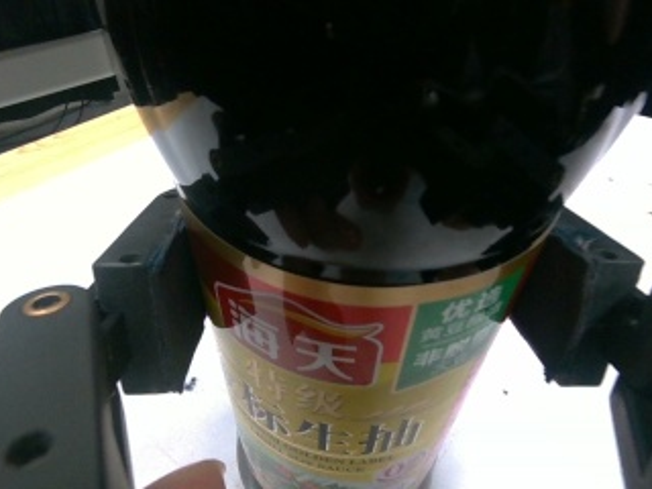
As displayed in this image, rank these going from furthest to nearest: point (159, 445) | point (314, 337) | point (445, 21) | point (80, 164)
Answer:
point (80, 164)
point (159, 445)
point (314, 337)
point (445, 21)

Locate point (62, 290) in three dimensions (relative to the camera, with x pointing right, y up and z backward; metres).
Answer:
(-0.043, -0.007, -0.071)

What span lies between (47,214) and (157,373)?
235 millimetres

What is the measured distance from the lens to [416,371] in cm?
6.5

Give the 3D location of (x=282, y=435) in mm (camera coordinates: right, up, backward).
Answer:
(-8, -35, -79)

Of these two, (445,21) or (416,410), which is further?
(416,410)

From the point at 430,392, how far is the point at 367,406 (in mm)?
10

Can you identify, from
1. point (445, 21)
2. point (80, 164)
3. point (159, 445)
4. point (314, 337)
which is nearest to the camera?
point (445, 21)

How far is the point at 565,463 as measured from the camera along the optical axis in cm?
16.1

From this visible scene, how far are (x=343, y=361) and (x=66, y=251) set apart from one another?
22.8 centimetres

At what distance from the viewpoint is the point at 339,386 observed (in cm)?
6.6

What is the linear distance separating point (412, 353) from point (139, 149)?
0.311 metres

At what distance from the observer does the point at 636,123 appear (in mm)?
365

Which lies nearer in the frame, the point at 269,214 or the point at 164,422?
the point at 269,214

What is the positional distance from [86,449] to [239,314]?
0.025 m

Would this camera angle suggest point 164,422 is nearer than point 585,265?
No

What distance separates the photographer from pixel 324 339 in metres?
0.060

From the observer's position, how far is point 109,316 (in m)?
0.070

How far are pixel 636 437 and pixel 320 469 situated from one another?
5.2cm

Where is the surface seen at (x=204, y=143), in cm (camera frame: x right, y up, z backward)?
(-1.3, 1.1, -4.9)

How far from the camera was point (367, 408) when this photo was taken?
69 millimetres

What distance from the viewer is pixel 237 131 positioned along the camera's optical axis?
46mm

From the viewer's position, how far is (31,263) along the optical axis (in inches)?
9.10
